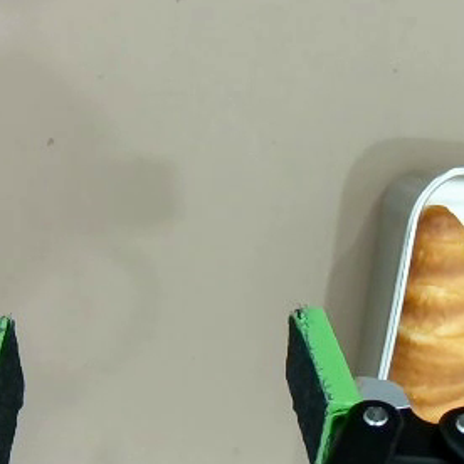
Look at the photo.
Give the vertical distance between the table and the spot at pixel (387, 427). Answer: 22.0 cm
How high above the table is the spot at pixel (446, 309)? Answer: 4.6 cm
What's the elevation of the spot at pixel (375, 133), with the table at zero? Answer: 0.0 cm
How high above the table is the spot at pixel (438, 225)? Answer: 3.1 cm
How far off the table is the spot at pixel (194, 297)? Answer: 0.0 cm
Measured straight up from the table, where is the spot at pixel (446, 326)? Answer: 4.9 cm
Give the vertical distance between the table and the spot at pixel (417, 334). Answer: 4.3 cm
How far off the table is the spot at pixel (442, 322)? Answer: 4.8 cm
